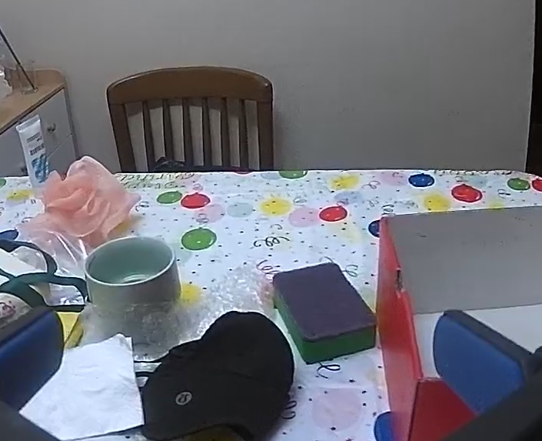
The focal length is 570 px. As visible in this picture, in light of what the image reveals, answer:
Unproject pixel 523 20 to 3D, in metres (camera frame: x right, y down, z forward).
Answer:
(0.675, -0.518, 1.352)

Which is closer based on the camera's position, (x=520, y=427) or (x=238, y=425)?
(x=520, y=427)

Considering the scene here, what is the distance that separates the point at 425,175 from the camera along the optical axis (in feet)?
2.664

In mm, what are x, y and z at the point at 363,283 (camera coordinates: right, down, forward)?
(95, 66, 588)

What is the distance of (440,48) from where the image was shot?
140.0 cm

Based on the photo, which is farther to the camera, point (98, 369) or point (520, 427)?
point (98, 369)

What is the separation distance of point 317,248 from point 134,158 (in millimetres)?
999

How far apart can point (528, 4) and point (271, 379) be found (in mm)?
1324

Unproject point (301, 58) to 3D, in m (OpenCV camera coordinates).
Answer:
(0.080, -0.411, 1.426)

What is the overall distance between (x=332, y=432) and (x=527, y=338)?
20.5cm

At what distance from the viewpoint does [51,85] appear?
4.621ft

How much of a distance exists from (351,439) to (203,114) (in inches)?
44.95

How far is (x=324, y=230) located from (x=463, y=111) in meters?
0.948

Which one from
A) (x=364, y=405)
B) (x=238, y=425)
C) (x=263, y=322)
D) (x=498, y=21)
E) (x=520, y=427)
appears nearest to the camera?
(x=520, y=427)

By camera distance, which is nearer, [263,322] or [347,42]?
[263,322]

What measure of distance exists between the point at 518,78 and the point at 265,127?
70.4 cm

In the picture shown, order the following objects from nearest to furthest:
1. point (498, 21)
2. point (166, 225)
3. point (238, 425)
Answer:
point (238, 425) → point (166, 225) → point (498, 21)

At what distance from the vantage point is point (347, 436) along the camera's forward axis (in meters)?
0.405

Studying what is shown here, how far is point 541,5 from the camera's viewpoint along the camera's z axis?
2716 mm

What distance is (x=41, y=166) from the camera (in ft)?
2.665

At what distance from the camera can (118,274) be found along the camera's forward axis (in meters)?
0.552

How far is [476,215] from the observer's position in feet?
1.577

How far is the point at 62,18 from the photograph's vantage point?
138.6 cm
